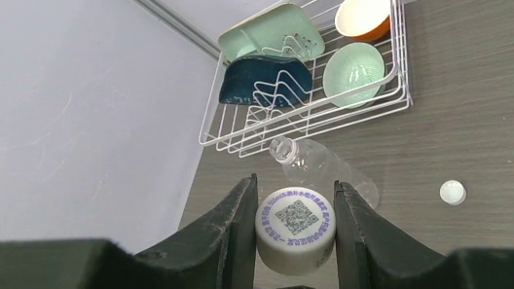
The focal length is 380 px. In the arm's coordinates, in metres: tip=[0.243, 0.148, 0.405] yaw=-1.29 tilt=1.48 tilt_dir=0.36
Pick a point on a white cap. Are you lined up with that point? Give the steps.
White cap: pixel (297, 228)
Spot straight below the gripper: (298, 190)
Gap right in the picture: about 0.007 m
Gap up in the picture: about -0.020 m
Picture right, in the arm's axes = (cos(yaw), sin(yaw)) = (cos(-1.29), sin(-1.29)) = (0.277, -0.961)
Picture up, in the arm's axes = (-sin(yaw), cos(yaw)) = (0.961, 0.277)
Move = gap right * picture right + gap up * picture up = 0.007 * (0.277, -0.961) + (-0.020) * (0.961, 0.277) = (-0.017, -0.012) m
Goal = tip + move = (0.243, 0.148) + (-0.017, -0.012) = (0.226, 0.136) m
Distance to move = sqrt((-0.017)^2 + (-0.012)^2) = 0.021 m
Lined up (within 0.02 m)? 0.021 >= 0.02, so no
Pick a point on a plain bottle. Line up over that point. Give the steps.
Plain bottle: pixel (318, 167)
Spot straight below the gripper: (298, 190)
Gap right in the picture: about -0.157 m (as if seen from straight overhead; perspective puts the point's pixel right of the landing spot)
Gap up in the picture: about 0.168 m
Picture right, in the arm's axes = (cos(yaw), sin(yaw)) = (cos(-1.29), sin(-1.29)) = (0.277, -0.961)
Picture up, in the arm's axes = (-sin(yaw), cos(yaw)) = (0.961, 0.277)
Move = gap right * picture right + gap up * picture up = -0.157 * (0.277, -0.961) + 0.168 * (0.961, 0.277) = (0.118, 0.197) m
Goal = tip + move = (0.243, 0.148) + (0.118, 0.197) = (0.361, 0.345) m
Distance to move = sqrt(0.118^2 + 0.197^2) = 0.230 m
Lined up before the move (within 0.02 m)? 0.230 >= 0.02, so no
